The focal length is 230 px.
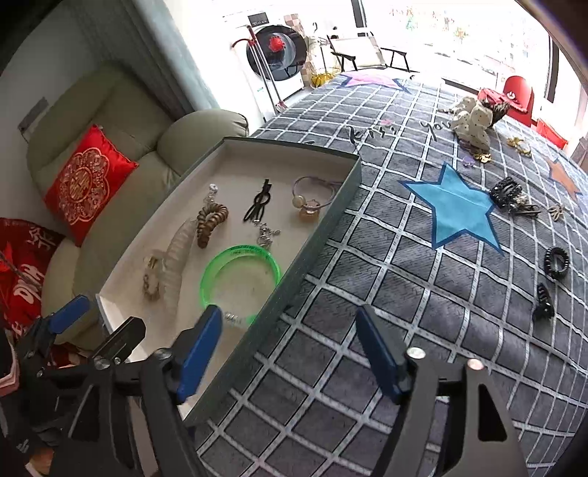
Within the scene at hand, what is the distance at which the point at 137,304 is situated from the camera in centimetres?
22.2

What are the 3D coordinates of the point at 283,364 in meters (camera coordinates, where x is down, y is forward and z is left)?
(0.089, 0.161, 0.003)

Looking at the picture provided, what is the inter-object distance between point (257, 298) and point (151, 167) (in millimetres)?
645

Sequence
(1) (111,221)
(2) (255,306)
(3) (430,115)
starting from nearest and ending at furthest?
1. (2) (255,306)
2. (3) (430,115)
3. (1) (111,221)

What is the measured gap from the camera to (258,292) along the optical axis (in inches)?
7.67

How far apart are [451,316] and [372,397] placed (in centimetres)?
9.0

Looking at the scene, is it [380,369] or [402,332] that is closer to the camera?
[380,369]

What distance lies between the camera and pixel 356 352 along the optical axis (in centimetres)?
15.2

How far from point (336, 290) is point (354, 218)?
2.94 inches

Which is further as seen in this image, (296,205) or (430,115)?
(430,115)

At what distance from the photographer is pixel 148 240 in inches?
10.19

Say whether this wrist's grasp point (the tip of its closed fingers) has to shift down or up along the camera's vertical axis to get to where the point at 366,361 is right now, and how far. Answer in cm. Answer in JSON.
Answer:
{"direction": "down", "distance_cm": 4.6}

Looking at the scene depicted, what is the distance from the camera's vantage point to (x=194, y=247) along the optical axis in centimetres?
24.0

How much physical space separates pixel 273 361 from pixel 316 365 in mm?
34

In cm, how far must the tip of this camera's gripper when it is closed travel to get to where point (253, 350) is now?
6.2

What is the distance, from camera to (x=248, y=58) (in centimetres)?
109.9

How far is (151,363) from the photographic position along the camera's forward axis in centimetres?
6.4

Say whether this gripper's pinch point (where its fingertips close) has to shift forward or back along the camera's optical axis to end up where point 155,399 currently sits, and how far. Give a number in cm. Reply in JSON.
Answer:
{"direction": "back", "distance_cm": 8.0}

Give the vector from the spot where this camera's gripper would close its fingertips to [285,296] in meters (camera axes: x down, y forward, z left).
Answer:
(-0.001, 0.045, 0.003)

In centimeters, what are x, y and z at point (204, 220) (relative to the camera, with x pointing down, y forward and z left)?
(-3.4, 24.1, 9.4)

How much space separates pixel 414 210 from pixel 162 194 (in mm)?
542

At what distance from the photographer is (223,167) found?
0.997ft

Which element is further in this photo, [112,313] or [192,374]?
[112,313]

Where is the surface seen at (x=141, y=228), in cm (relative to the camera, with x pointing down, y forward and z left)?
(-2.9, 25.0, 19.1)

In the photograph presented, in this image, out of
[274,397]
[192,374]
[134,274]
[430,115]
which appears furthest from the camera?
[430,115]

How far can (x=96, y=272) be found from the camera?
0.47m

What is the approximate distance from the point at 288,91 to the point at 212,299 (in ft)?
6.37
